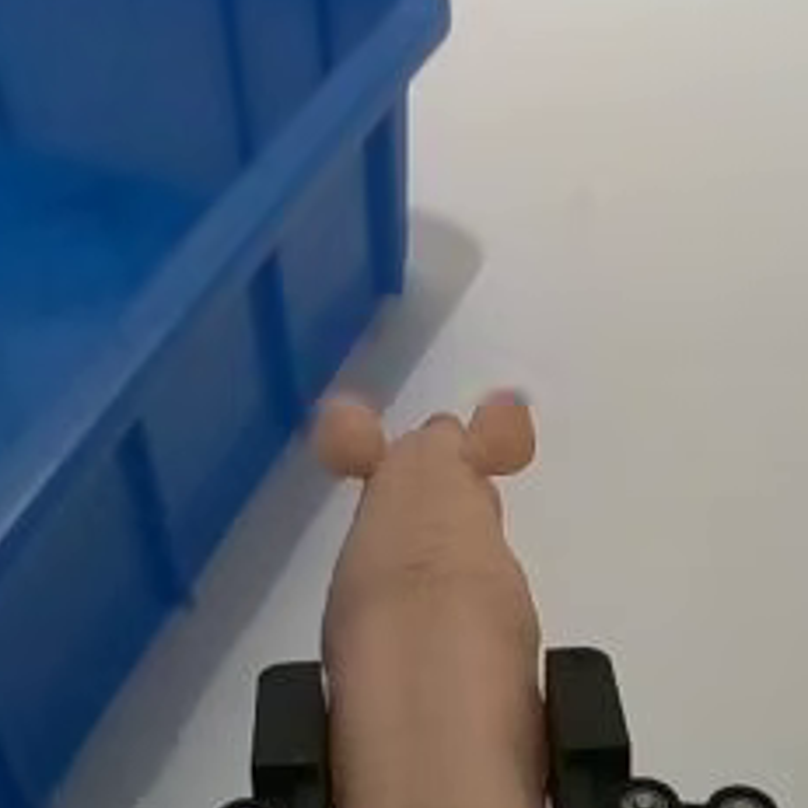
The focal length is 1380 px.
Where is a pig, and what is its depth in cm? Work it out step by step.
Pixel: (428, 669)
Edges: (326, 697), (539, 683)
Apparent size = sqrt((539 - 326)**2 + (697 - 683)**2) = 213 px
Actual size ~ 2.5 cm
Distance = focal length * actual size / apparent size = 1380 * 2.5 / 213 = 16.2 cm
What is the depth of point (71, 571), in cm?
21.3
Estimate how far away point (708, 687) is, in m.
0.245
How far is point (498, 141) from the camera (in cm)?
36.2
